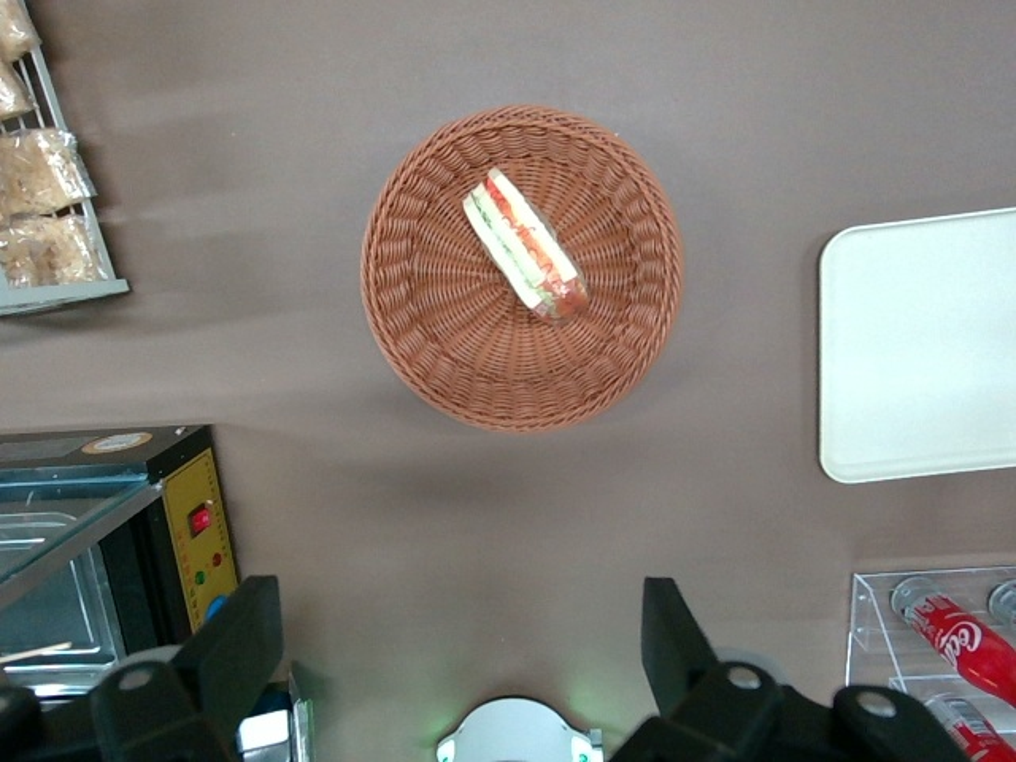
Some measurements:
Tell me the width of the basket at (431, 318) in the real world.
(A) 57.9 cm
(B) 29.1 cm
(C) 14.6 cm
(B) 29.1 cm
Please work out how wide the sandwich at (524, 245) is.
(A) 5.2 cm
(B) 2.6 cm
(A) 5.2 cm
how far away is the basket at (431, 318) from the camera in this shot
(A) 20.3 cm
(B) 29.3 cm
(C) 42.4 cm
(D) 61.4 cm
(D) 61.4 cm
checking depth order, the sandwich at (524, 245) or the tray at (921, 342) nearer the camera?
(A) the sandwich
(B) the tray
(A) the sandwich
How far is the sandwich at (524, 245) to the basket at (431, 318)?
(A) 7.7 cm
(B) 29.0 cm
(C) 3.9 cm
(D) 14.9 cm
(D) 14.9 cm
